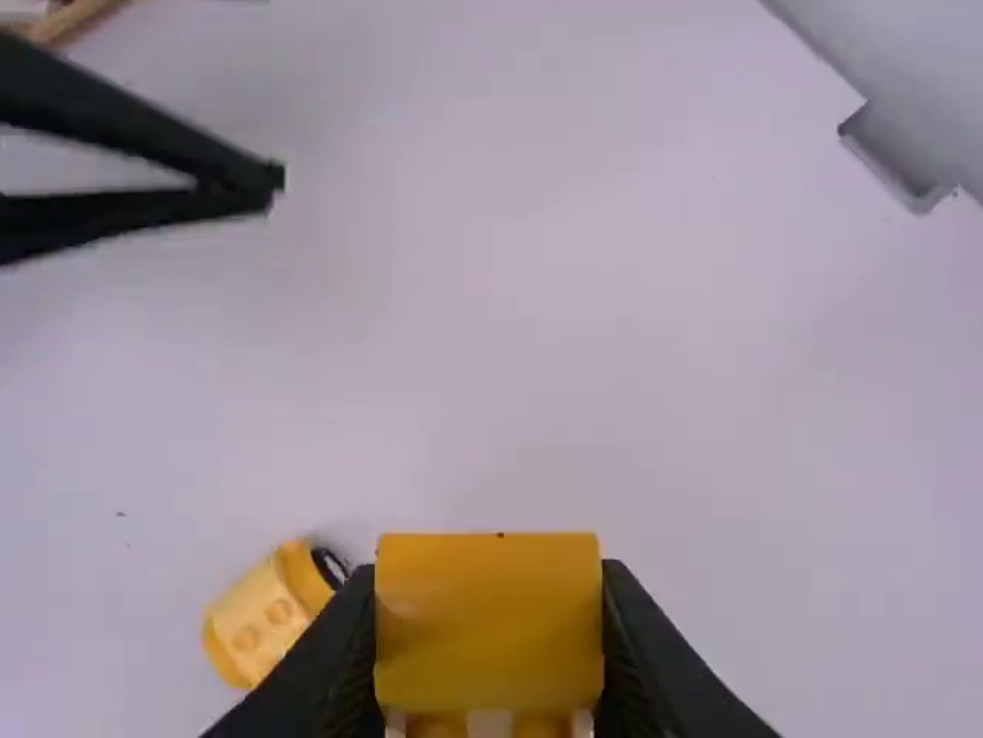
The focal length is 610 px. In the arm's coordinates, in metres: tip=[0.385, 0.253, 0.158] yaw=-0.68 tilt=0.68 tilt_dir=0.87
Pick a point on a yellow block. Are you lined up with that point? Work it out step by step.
Yellow block: at (489, 617)
Where the gripper would land if lowered straight down: (497, 597)
Error right in the image ≈ -0.001 m
Error up in the image ≈ -0.001 m
Image right, in the arm's axes = (cos(yaw), sin(yaw)) = (cos(-0.68), sin(-0.68)) = (0.778, -0.629)
Image up, in the arm's axes = (-sin(yaw), cos(yaw)) = (0.629, 0.778)
Move = error right · image right + error up · image up = -0.001 · (0.778, -0.629) + (-0.001) · (0.629, 0.778) = (-0.001, 0.000) m
Goal = tip + move = (0.385, 0.253) + (-0.001, 0.000) = (0.384, 0.253) m
Distance to move = √((-0.001)² + 0.000²) = 0.001 m
Lined up (within 0.02 m)? 0.001 < 0.02, so yes
